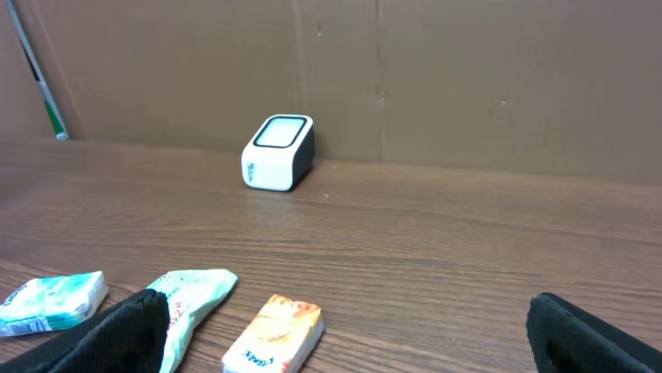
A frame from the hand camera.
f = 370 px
Input: Is the teal packet at [53, 302] still farther away than 0.1 m along the line the tool tip is pointing?
Output: yes
Input: what's the side-to-side gap from the fingers to the teal packet at [53, 302]
Report lengths in meters.
Output: left 0.278
